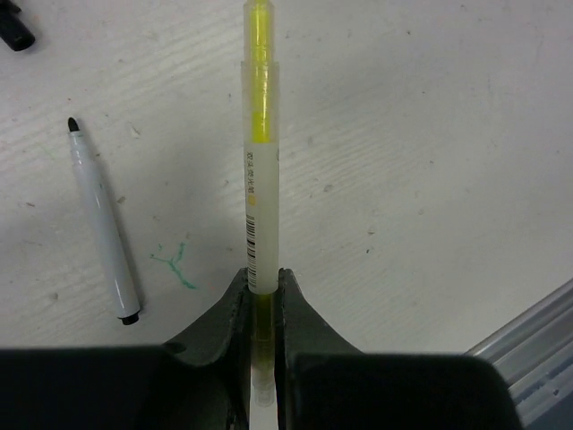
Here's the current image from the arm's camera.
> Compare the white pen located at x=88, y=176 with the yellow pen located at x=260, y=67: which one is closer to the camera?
The yellow pen
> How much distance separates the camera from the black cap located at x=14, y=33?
4.7 in
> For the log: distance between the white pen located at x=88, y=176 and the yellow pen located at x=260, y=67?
3.4 in
